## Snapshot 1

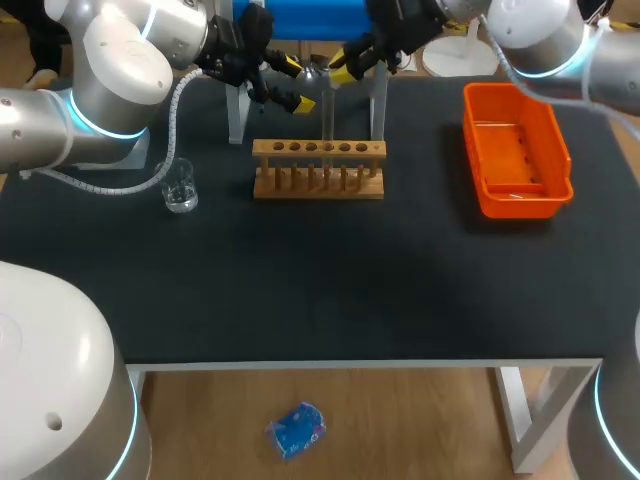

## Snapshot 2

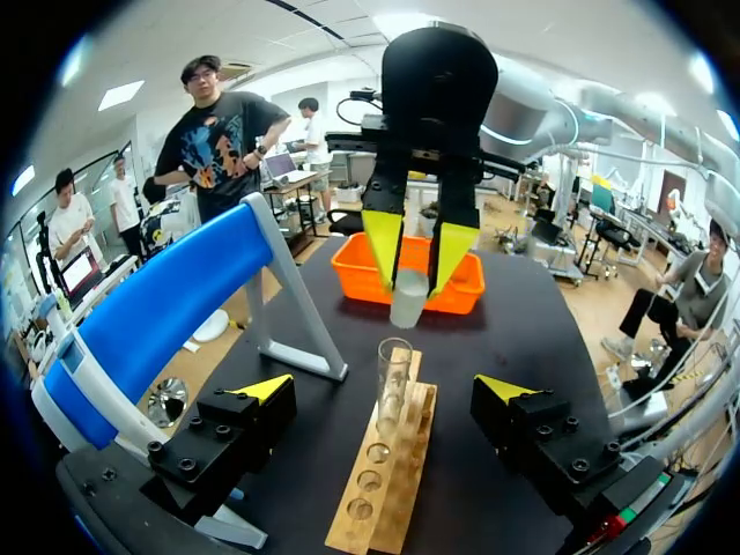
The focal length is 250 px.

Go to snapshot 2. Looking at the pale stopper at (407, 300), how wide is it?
~0.7 inches
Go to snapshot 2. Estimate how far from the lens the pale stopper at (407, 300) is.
~4.6 inches
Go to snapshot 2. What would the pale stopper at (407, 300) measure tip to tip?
~1.2 inches
